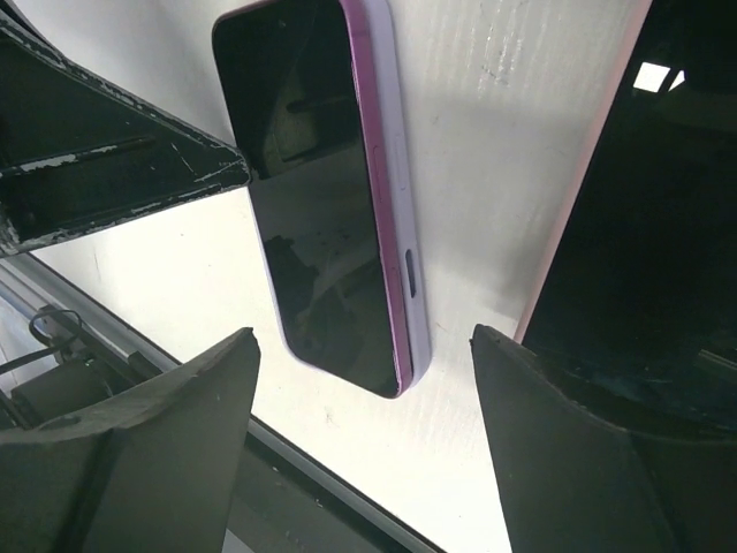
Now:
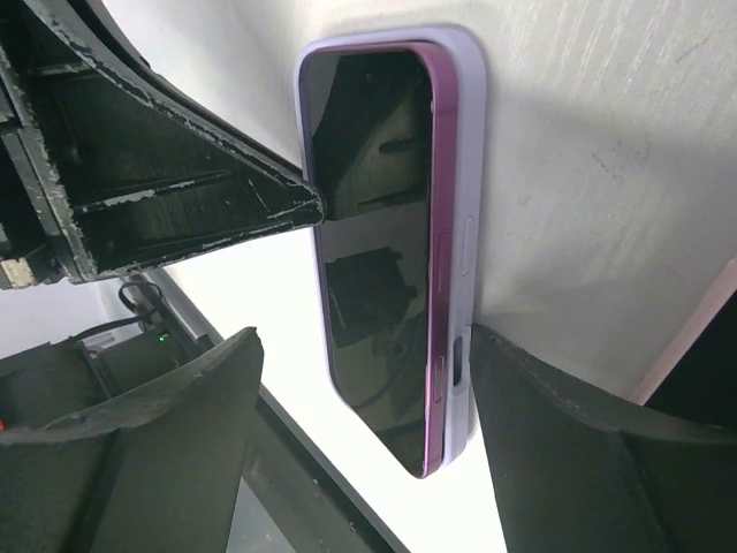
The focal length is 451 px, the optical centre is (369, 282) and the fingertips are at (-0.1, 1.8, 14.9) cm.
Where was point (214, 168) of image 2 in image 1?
[136, 133]
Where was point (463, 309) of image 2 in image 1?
[407, 223]
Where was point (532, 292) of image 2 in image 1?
[455, 197]
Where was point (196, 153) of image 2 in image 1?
[115, 119]
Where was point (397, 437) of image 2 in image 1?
[359, 371]
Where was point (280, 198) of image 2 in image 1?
[205, 161]
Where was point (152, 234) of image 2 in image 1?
[76, 206]
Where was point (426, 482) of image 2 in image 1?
[398, 408]
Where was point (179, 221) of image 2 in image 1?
[103, 191]
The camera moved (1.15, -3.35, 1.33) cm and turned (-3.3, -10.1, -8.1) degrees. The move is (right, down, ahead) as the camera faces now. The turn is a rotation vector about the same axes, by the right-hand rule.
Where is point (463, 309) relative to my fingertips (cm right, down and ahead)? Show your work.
Same point in image 1: (407, 223)
Lens distortion: small
Corrected for the turn = (407, 223) rotated by (3.3, 10.1, 8.1) degrees = (500, 206)
Shift in y = 206 - 309 = -103 px
Pixels from centre = 206 - 282 = -76 px
Depth = (focal length * move down - pixels from centre * move ahead) / shift = (451 * (-3.35) - (-76) * 1.33) / (-103) = (-1510.85 - (-101.08)) / (-103) = -1409.77 / (-103) = 13.7 cm
Right of the camera = (x - centre x) * depth / focal length = (463 - 369) * 13.7 / 451 = 2.9 cm
Down from the camera = (y - centre y) * depth / focal length = (309 - 282) * 13.7 / 451 = 0.8 cm
From the fingertips = (right, down, depth) - fingertips = (2.9, 0.8, 13.7) - (-0.1, 1.8, 14.9) = (3.0, -1.0, -1.2) cm
Between the fingers? maybe
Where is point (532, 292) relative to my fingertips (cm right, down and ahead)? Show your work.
Same point in image 1: (455, 197)
Lens distortion: small
Corrected for the turn = (455, 197) rotated by (3.3, 10.1, 8.1) degrees = (557, 184)
Shift in y = 184 - 292 = -108 px
Pixels from centre = 184 - 282 = -98 px
Depth = (focal length * move down - pixels from centre * move ahead) / shift = (451 * (-3.35) - (-98) * 1.33) / (-108) = (-1510.85 - (-130.34)) / (-108) = -1380.51 / (-108) = 12.8 cm
Right of the camera = (x - centre x) * depth / focal length = (532 - 369) * 12.8 / 451 = 4.6 cm
Down from the camera = (y - centre y) * depth / focal length = (292 - 282) * 12.8 / 451 = 0.3 cm
From the fingertips = (right, down, depth) - fingertips = (4.6, 0.3, 12.8) - (-0.1, 1.8, 14.9) = (4.7, -1.5, -2.1) cm
Between the fingers? no
